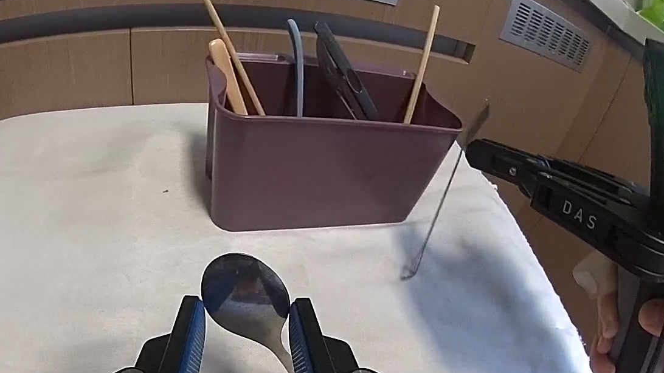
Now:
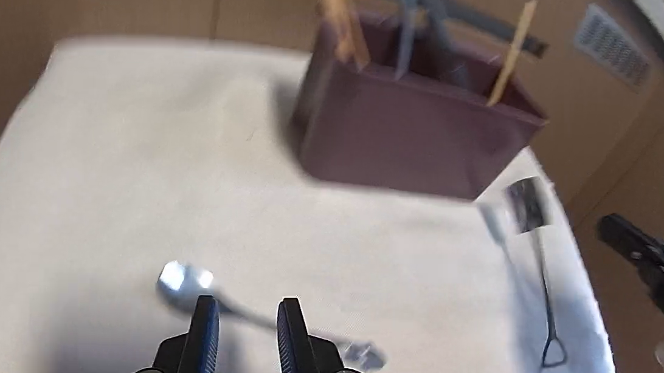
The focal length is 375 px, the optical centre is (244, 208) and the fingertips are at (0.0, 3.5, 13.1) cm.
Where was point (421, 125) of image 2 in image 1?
[320, 159]
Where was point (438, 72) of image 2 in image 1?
[341, 99]
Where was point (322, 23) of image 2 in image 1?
[209, 75]
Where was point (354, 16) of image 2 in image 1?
[236, 62]
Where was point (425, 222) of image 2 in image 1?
[348, 252]
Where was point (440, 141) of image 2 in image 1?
[346, 171]
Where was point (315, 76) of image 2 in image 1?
[212, 126]
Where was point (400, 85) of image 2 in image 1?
[294, 121]
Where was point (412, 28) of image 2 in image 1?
[302, 60]
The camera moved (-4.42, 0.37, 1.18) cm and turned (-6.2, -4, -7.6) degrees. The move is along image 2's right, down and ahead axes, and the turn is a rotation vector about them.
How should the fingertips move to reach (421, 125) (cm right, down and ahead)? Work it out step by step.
Match in image 1: (320, 159)
Lens distortion: too large to triangulate
Estimated depth: about 22.0 cm
Right of the camera: about 11.5 cm
Down from the camera: about -5.4 cm
Offset = (right, down, depth) - fingertips = (11.5, -5.4, 22.0) - (0.0, 3.5, 13.1) = (11.5, -8.9, 8.9) cm
Between the fingers? no
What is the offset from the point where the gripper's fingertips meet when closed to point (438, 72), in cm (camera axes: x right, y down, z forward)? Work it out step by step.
Match in image 1: (341, 99)
Lens distortion: too large to triangulate
Estimated depth: about 24.0 cm
Right of the camera: about 14.5 cm
Down from the camera: about -10.1 cm
Offset = (right, down, depth) - fingertips = (14.5, -10.1, 24.0) - (0.0, 3.5, 13.1) = (14.5, -13.6, 10.9) cm
Between the fingers? no
